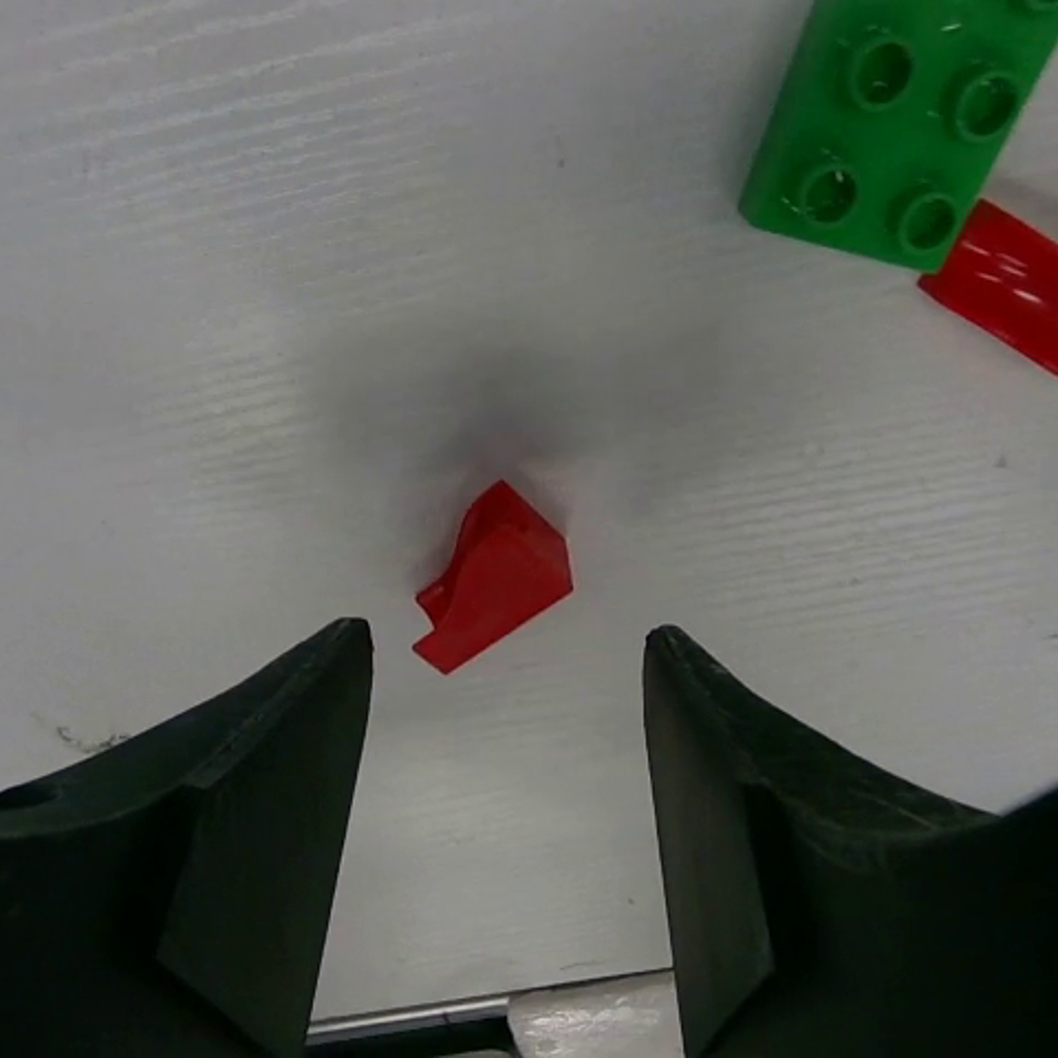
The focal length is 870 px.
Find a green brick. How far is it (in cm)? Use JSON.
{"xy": [902, 98], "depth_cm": 11.4}
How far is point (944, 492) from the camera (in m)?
0.168
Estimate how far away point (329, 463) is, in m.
0.154
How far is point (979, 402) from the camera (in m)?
0.157
